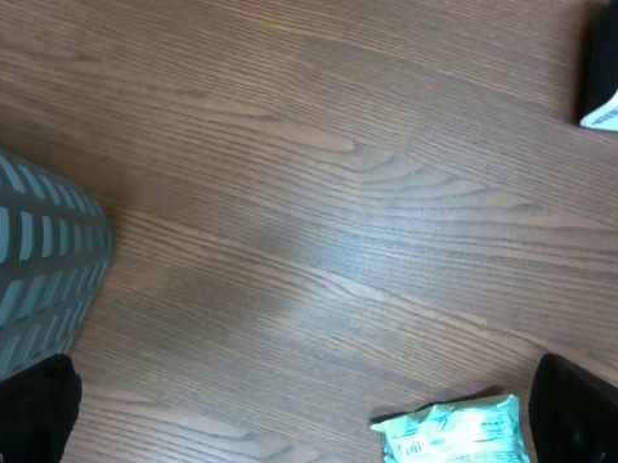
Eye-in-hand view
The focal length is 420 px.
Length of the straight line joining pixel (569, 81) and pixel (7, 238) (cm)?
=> about 47.1 cm
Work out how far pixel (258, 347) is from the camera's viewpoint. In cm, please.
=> about 38.0 cm
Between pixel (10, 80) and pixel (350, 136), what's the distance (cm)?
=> about 32.0 cm
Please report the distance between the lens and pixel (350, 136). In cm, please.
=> about 39.2 cm
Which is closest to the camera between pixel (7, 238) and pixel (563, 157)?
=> pixel (7, 238)
